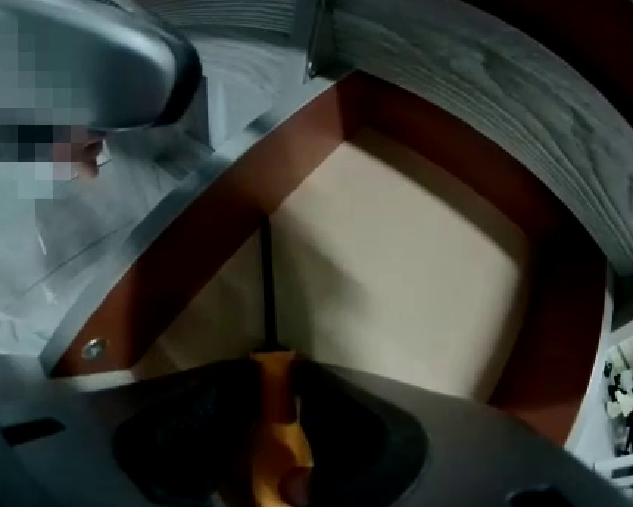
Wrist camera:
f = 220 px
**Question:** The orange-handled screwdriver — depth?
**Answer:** 0.087 meters

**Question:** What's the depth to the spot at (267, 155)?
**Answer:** 0.093 meters

